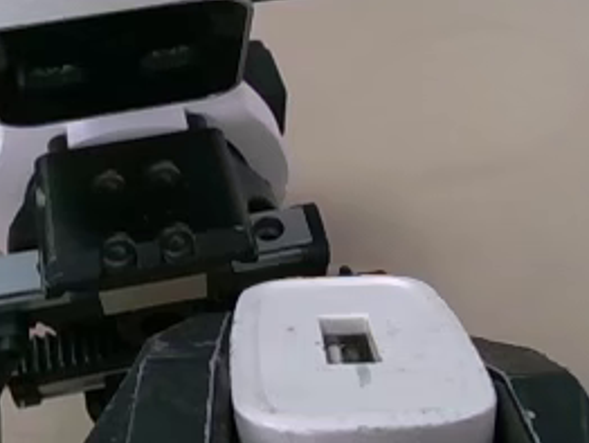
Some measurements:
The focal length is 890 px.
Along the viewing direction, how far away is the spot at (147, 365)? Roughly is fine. Roughly 8 cm
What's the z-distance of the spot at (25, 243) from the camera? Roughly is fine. Roughly 18 cm
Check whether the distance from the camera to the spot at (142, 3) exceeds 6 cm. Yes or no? Yes
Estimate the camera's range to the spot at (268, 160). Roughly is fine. Roughly 19 cm
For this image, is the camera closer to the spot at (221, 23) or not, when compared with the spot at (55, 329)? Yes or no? Yes
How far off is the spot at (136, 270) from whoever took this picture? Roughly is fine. Roughly 15 cm
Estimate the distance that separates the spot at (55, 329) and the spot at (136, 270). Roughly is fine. Roughly 2 cm
